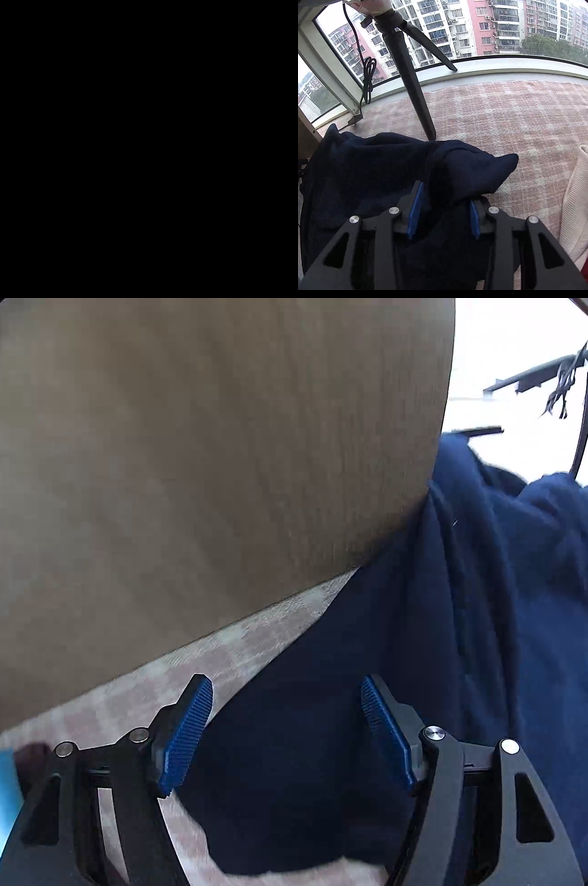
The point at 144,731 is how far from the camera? about 7.2 centimeters
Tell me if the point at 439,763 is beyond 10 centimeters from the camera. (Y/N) N
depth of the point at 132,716 about 13.8 centimeters
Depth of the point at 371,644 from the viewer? about 14.3 centimeters
